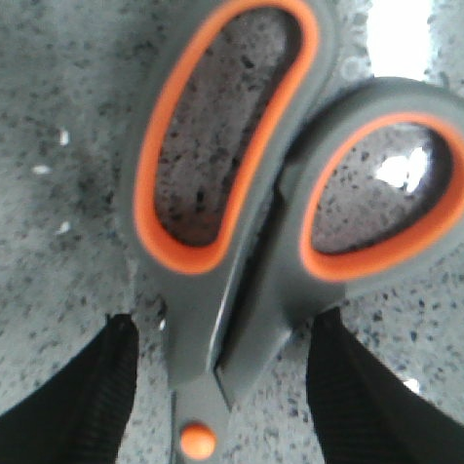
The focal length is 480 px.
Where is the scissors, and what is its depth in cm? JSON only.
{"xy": [218, 355], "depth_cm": 12.7}
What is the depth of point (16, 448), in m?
0.064
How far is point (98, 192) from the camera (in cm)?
12.1
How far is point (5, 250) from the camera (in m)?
0.130
